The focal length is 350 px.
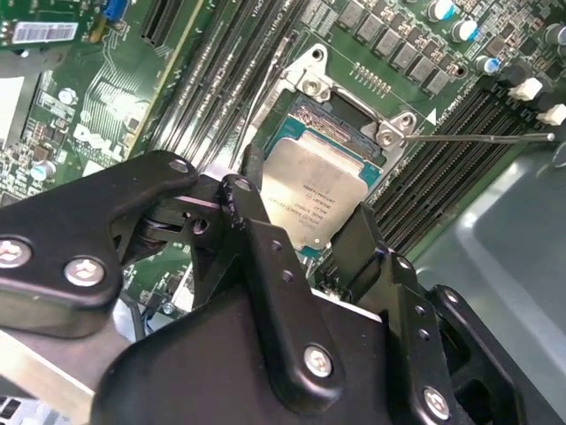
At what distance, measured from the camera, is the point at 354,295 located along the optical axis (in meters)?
0.126

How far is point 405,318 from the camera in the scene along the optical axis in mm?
87

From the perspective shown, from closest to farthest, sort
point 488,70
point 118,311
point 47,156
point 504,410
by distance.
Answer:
1. point 504,410
2. point 488,70
3. point 47,156
4. point 118,311

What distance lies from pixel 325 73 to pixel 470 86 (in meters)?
0.074

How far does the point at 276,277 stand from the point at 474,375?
0.208 feet

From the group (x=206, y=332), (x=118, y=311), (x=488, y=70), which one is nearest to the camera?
(x=206, y=332)

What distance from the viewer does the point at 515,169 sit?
19.2 cm

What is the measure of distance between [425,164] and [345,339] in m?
0.139

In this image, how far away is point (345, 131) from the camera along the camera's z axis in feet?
0.590

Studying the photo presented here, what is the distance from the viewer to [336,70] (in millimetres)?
170

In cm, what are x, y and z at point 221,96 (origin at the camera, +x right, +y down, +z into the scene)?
(-3.0, -5.6, 17.4)

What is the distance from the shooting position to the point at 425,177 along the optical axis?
0.628 feet

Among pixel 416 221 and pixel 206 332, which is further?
pixel 416 221

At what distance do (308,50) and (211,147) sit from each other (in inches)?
2.69

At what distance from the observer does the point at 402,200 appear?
0.199 meters

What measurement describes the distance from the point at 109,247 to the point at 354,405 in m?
0.055

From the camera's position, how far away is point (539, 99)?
159 millimetres

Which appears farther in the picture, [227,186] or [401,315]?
[227,186]

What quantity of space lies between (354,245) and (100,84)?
0.146 meters

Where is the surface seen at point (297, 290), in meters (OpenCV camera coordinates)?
(0.003, 0.017, 0.075)

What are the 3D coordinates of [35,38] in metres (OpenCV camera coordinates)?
(-0.083, -0.058, 0.117)

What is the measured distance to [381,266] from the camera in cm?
12.1

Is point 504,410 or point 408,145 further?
point 408,145
